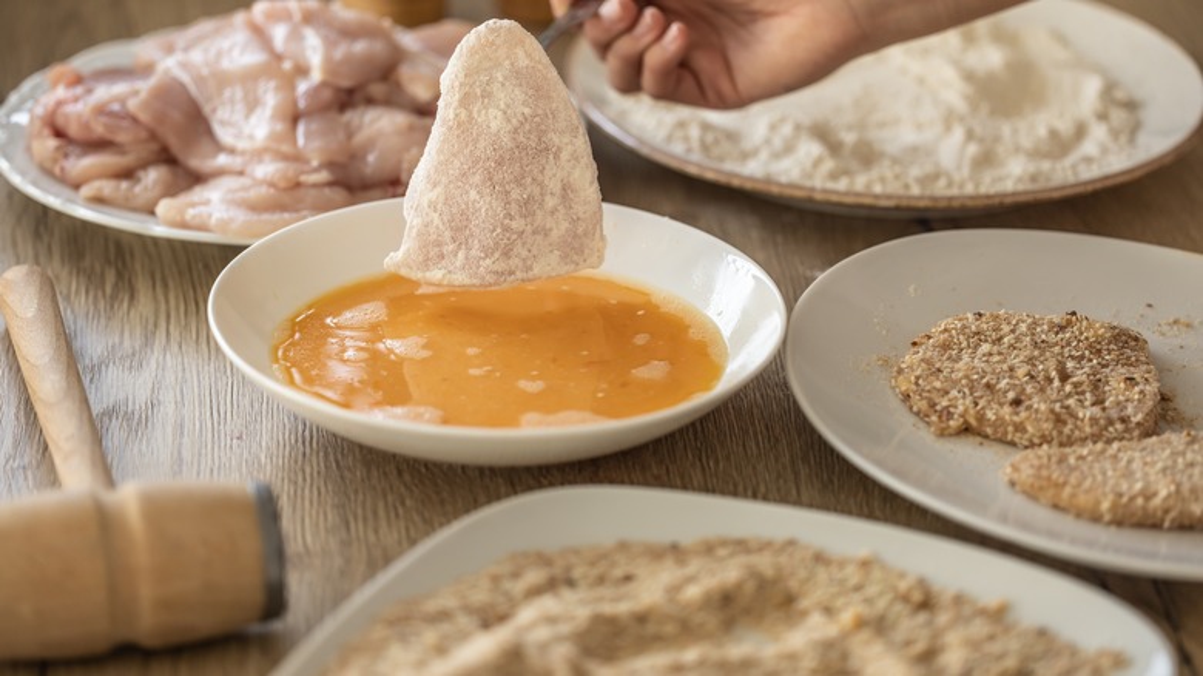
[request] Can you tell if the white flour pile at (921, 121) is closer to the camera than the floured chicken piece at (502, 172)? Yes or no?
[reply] no
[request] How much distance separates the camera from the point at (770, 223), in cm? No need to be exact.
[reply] 96
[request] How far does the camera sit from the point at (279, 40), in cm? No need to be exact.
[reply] 98
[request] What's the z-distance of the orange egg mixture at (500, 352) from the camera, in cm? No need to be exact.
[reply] 78
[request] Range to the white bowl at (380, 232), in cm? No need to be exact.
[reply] 85
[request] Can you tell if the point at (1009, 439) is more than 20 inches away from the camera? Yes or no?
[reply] yes
